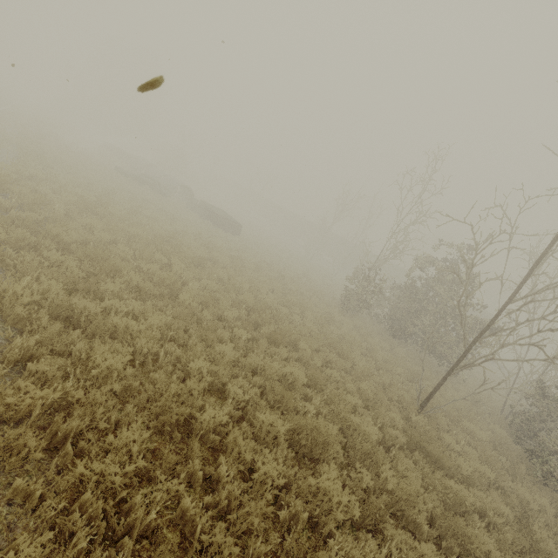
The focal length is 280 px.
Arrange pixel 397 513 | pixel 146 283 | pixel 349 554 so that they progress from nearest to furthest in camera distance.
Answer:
pixel 349 554 → pixel 397 513 → pixel 146 283

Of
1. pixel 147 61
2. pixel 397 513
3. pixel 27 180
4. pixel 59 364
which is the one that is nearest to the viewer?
pixel 59 364

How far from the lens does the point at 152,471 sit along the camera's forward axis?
3389 millimetres

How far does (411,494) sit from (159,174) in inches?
1285

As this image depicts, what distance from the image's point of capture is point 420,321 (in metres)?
15.9

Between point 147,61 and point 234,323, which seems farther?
point 147,61

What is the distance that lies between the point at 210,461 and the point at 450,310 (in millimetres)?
15598

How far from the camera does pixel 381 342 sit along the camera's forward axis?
1504cm

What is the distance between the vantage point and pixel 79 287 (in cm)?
609

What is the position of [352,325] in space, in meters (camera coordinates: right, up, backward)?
(4.33, -2.74, -16.41)

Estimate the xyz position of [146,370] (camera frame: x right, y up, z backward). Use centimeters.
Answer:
(-260, -179, -548)

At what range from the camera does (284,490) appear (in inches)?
166

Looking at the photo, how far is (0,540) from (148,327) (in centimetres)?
380

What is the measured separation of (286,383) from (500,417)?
12.1 metres

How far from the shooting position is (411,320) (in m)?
16.0

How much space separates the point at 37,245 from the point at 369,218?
3174 centimetres

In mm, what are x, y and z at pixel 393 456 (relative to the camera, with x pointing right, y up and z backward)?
(2735, -4233, -6656)

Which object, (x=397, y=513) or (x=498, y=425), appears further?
(x=498, y=425)

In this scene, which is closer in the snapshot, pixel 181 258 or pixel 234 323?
pixel 234 323
